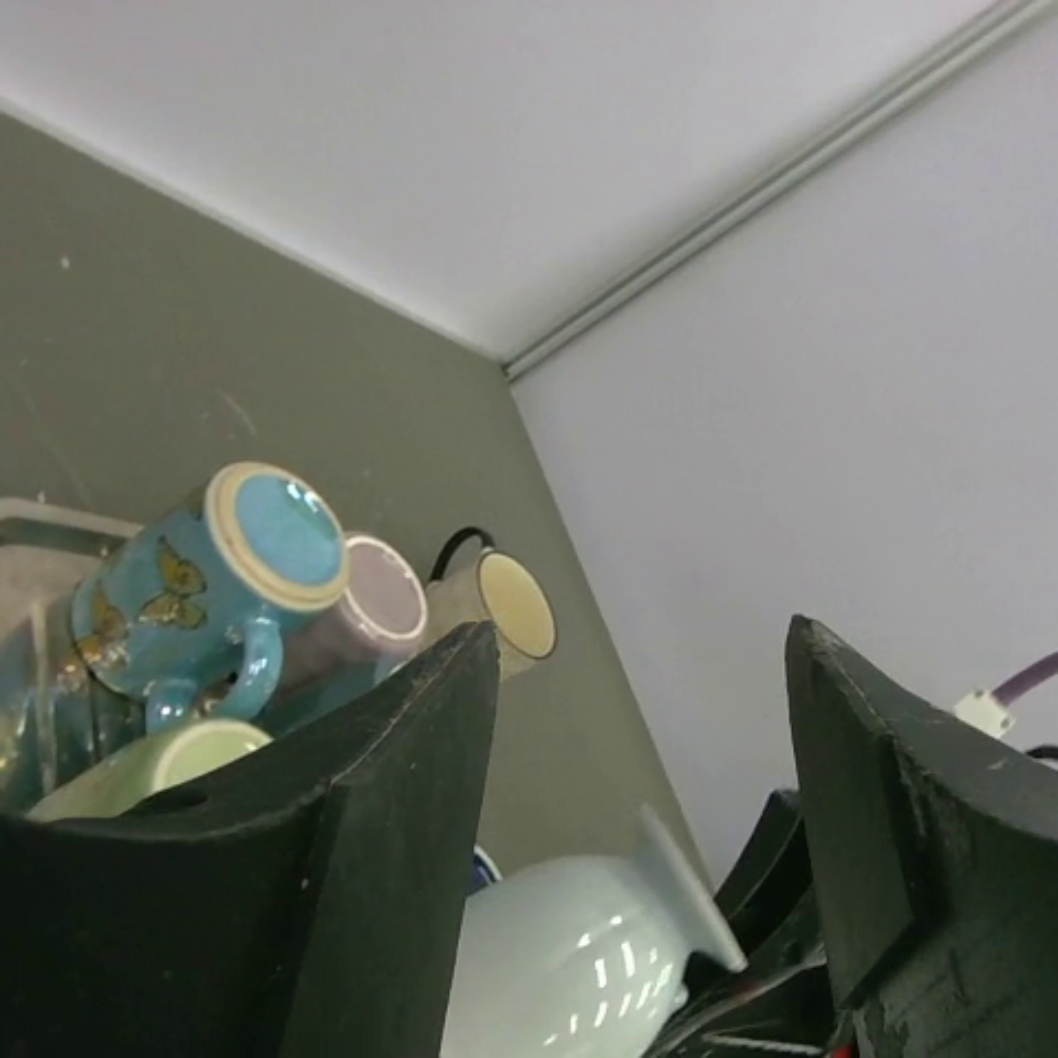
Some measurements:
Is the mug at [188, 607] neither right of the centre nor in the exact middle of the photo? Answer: yes
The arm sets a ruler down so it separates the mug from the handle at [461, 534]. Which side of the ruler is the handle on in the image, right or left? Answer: right
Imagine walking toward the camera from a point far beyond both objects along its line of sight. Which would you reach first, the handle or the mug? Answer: the handle
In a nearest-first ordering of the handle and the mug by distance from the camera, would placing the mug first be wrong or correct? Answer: correct
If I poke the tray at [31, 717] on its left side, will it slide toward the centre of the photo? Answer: yes
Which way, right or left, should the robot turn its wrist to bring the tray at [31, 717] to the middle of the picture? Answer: left
